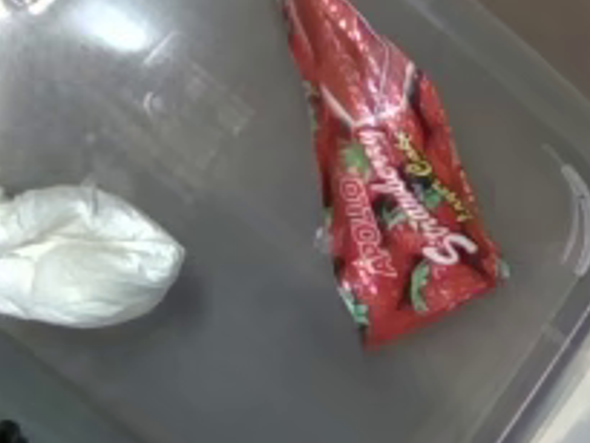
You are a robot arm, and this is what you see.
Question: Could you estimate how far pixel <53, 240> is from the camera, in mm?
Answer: 269 millimeters.

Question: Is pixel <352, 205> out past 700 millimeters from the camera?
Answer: no

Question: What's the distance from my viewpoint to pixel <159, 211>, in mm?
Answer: The depth is 301 millimeters.

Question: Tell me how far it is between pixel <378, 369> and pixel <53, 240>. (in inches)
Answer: 4.2 inches or so.

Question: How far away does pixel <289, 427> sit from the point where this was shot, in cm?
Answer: Approximately 30.0 centimeters.

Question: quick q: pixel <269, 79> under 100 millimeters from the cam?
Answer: no

